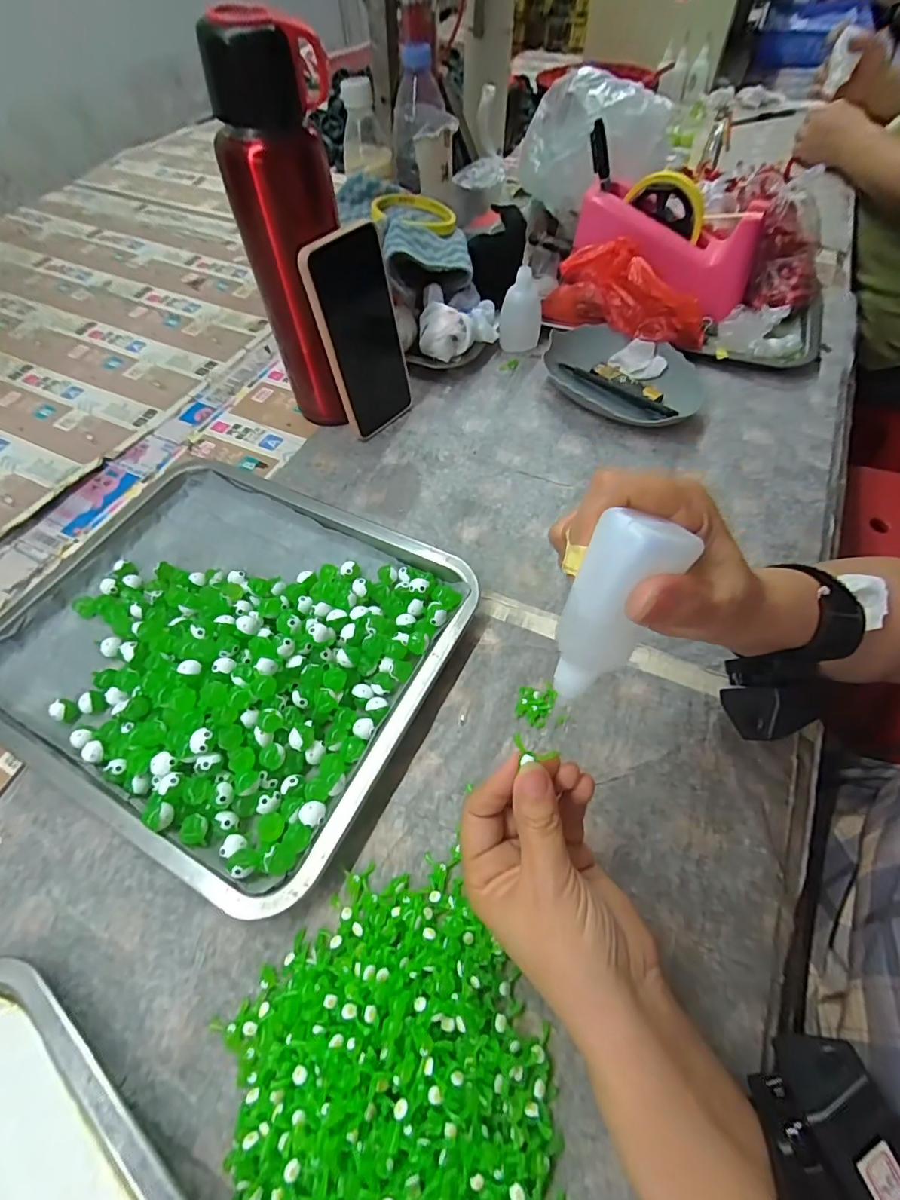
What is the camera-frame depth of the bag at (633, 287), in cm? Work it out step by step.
Opposite edges: (542, 302), (705, 333)
Real size across the view ≈ 17.2 cm
Size in pixels = √((705 − 542)² + (333 − 302)²) = 166 px
Focal length ≈ 490 px
Depth = focal length × real size / size in pixels = 490 × 17.2 / 166 = 50.8 cm
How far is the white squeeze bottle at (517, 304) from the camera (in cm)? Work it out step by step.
Opposite edges: (523, 265), (518, 355)
Real size across the view ≈ 9.9 cm
Size in pixels = √((523 − 518)² + (355 − 265)²) = 90 px
Depth = focal length × real size / size in pixels = 490 × 9.9 / 90 = 53.9 cm
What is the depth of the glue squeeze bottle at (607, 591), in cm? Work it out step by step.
Opposite edges: (675, 524), (556, 695)
Real size across the view ≈ 7.9 cm
Size in pixels = √((675 − 556)² + (695 − 524)²) = 208 px
Depth = focal length × real size / size in pixels = 490 × 7.9 / 208 = 18.6 cm
